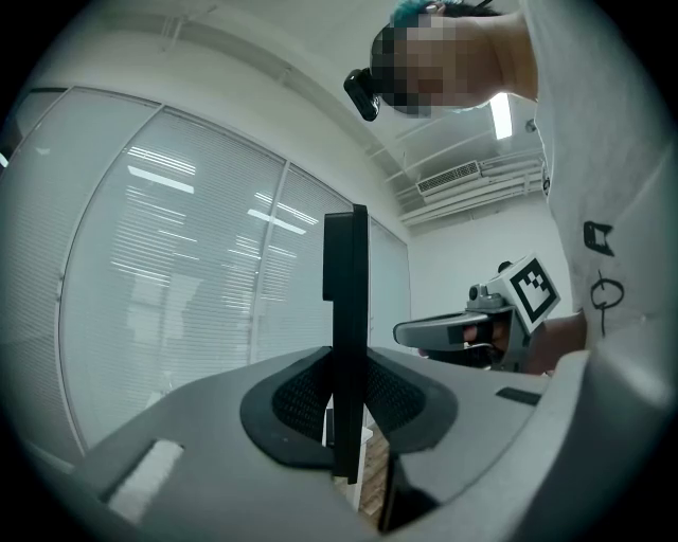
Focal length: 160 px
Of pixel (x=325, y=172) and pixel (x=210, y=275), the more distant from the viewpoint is pixel (x=325, y=172).
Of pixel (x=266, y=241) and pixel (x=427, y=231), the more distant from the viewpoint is pixel (x=427, y=231).
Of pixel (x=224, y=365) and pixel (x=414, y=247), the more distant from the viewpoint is pixel (x=414, y=247).
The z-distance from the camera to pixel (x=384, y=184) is 7.1 feet.
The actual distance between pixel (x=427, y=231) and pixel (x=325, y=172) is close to 6.0 feet.
